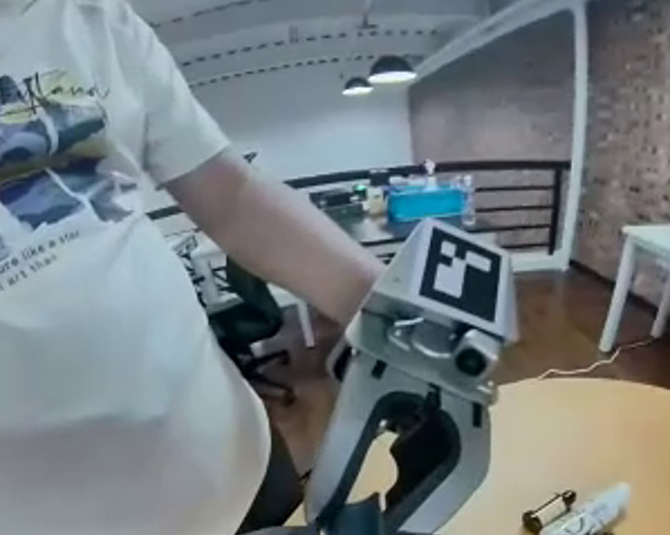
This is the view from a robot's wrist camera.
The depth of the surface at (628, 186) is 82.6 inches.
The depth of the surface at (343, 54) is 190.4 inches.
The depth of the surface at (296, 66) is 194.2 inches.
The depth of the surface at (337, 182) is 105.7 inches.
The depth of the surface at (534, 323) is 80.9 inches.
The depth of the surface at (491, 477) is 14.7 inches.
